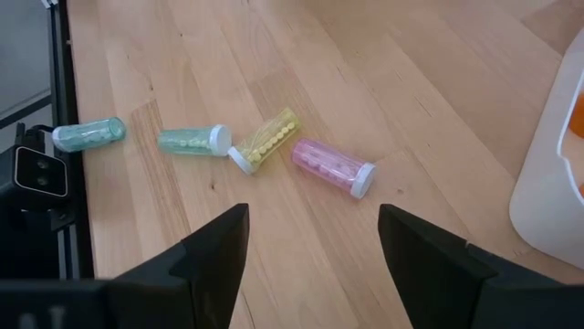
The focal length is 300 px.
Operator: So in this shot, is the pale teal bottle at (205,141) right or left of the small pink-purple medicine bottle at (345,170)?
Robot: left
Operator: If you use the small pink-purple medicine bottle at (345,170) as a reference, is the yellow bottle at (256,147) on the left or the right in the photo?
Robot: left
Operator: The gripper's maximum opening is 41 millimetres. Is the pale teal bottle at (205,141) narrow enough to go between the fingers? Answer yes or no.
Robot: yes
